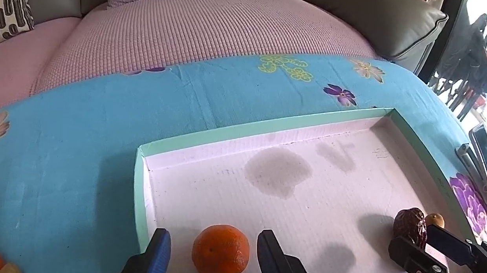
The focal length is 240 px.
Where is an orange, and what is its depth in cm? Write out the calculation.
Position in the image: (221, 248)
Edges: (192, 252), (249, 252)
Size in the image = 249 - 192 = 57 px
Real size ≈ 3.5 cm
Depth = focal length * real size / size in the image = 240 * 3.5 / 57 = 14.7 cm
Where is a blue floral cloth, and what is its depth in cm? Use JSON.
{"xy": [44, 184], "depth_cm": 19.2}
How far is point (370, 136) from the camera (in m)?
0.23
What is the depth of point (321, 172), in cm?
20.3
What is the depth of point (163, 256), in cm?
10.7
